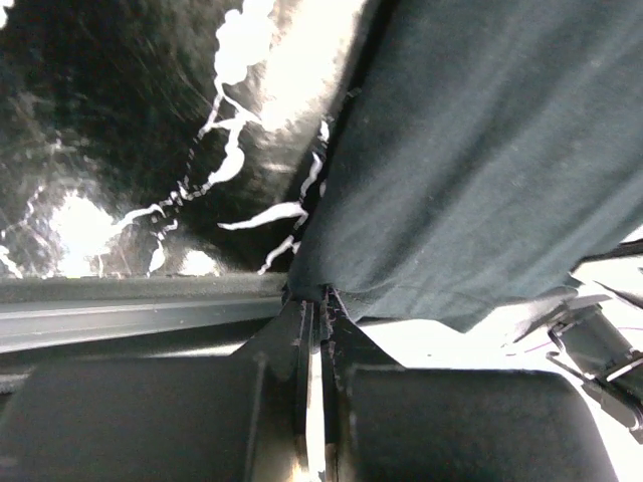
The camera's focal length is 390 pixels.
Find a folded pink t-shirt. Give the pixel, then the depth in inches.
Not in frame

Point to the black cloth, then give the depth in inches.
(482, 152), 4.6 inches

